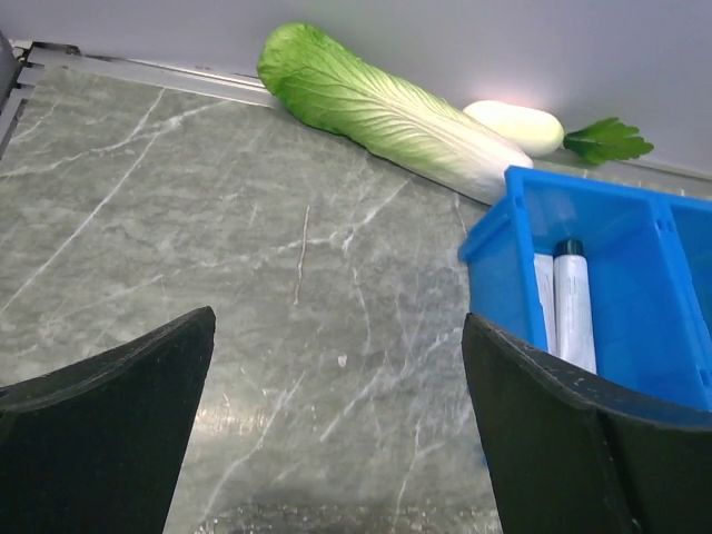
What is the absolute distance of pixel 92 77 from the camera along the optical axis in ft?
1.459

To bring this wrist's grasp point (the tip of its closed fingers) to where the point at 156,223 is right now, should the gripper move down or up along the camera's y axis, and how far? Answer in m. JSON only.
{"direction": "up", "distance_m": 0.061}

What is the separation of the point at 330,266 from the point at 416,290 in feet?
0.289

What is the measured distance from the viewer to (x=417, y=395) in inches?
15.42

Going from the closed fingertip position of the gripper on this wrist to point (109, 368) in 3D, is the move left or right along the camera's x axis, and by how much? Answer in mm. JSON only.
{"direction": "left", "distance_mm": 46}

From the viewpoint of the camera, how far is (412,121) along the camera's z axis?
42.7 cm

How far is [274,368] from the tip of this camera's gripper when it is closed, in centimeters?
24.2

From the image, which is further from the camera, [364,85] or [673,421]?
[364,85]

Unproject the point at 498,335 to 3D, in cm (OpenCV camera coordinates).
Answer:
(3.9, 1.8, 11.7)

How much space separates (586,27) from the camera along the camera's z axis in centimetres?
42.2

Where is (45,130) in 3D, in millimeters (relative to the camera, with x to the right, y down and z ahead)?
(-295, -133, 411)

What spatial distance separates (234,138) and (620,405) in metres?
0.447

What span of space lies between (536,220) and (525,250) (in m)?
0.107

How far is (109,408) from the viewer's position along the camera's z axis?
0.284 ft

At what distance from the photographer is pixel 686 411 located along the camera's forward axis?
0.070m

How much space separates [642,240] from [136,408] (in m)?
0.439

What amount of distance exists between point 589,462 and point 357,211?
0.396m

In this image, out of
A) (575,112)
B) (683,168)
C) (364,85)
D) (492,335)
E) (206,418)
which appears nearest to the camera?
(492,335)

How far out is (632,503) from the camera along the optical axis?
0.061m

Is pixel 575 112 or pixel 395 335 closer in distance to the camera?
pixel 395 335

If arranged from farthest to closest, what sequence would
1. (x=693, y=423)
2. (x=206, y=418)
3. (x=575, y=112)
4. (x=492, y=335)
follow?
1. (x=575, y=112)
2. (x=206, y=418)
3. (x=492, y=335)
4. (x=693, y=423)

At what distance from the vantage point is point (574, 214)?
0.419 meters

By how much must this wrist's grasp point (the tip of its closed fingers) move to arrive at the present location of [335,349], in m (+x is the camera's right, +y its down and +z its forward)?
(-0.011, 0.054, 0.242)

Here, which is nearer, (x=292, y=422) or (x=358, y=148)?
(x=292, y=422)

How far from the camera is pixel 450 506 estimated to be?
1.183 ft

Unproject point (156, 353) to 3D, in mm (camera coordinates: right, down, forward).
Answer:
(-49, 20, 106)

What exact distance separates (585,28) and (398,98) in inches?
7.76
